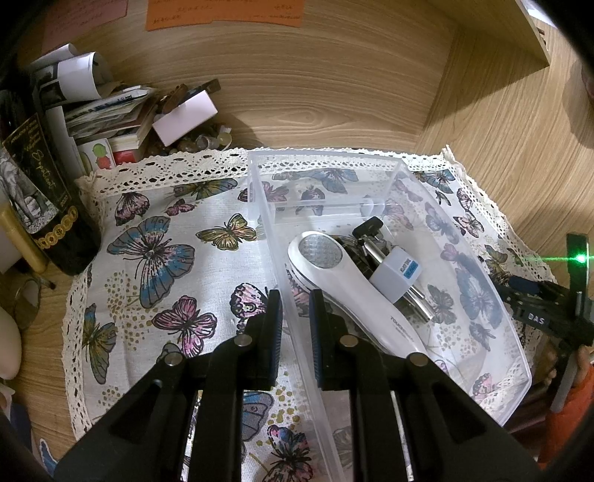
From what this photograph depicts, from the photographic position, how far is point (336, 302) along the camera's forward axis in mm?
161

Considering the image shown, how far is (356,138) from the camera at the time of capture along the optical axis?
396 millimetres

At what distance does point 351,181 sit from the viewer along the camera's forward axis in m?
0.225

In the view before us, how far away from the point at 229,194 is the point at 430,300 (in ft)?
0.797

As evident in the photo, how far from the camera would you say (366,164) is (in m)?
0.211

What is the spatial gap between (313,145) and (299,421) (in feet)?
1.282

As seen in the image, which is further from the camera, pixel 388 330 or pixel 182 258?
pixel 182 258

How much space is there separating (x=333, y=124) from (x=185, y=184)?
0.270 m

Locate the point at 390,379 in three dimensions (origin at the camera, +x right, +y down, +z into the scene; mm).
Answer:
(32, 48, 63)

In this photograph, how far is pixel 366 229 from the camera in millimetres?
236

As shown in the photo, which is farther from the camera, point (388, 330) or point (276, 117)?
point (276, 117)

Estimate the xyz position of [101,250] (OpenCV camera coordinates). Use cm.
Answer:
(-19.9, 1.1, 16.9)

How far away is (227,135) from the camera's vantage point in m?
0.255

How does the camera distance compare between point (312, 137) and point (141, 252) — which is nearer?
point (141, 252)

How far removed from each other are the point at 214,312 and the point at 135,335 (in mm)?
70

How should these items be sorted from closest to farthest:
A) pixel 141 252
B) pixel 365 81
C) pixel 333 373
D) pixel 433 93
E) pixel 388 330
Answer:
1. pixel 333 373
2. pixel 388 330
3. pixel 141 252
4. pixel 365 81
5. pixel 433 93

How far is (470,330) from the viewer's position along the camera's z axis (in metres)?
0.174

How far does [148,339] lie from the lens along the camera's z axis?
0.435ft

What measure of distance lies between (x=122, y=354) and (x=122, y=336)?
15mm

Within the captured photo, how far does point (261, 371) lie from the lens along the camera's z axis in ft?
0.220

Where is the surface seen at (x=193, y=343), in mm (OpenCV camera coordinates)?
(-74, 75, 140)

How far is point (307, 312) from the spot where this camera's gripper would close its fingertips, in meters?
0.050

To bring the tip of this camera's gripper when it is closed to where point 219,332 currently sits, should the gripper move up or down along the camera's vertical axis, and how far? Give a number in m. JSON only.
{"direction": "down", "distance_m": 0.033}

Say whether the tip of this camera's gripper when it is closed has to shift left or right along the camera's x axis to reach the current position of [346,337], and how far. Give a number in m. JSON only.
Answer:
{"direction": "right", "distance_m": 0.019}

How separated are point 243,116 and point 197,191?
0.488ft

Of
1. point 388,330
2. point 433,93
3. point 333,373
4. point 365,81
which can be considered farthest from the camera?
point 433,93

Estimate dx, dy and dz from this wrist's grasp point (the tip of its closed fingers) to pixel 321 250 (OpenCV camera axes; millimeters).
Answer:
(19, -27, 39)
